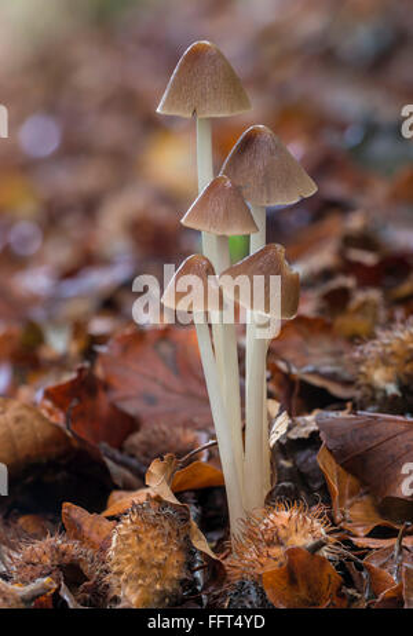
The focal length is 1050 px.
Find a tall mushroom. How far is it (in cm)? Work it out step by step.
Pixel: (260, 192)
Edges: (266, 128), (266, 472)
Size in pixels = 472 - 128 = 344 px
Physical size: about 7.7 cm
Distance from the camera = focal length * physical size / size in pixels = 1050 * 7.7 / 344 = 23.5 cm
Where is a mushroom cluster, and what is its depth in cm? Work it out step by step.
Pixel: (219, 277)
Edges: (207, 41), (236, 533)
Size in pixels = sqrt((236 - 207)^2 + (533 - 41)^2) = 493 px
Physical size: about 11.1 cm
Distance from the camera = focal length * physical size / size in pixels = 1050 * 11.1 / 493 = 23.6 cm
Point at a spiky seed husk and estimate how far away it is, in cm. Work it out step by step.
Pixel: (150, 555)
Edges: (138, 607), (163, 501)
Size in pixels = sqrt((163 - 138)^2 + (607 - 501)^2) = 109 px
Physical size: about 2.3 cm
Distance from the camera = focal length * physical size / size in pixels = 1050 * 2.3 / 109 = 22.2 cm
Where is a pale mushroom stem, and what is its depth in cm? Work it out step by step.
Pixel: (219, 329)
Edges: (197, 117), (241, 492)
Size in pixels = sqrt((241 - 197)^2 + (492 - 117)^2) = 378 px
Physical size: about 8.8 cm
Distance from the camera = focal length * physical size / size in pixels = 1050 * 8.8 / 378 = 24.4 cm
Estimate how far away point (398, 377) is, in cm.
27.1
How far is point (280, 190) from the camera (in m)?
0.232
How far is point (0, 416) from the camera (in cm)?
26.8
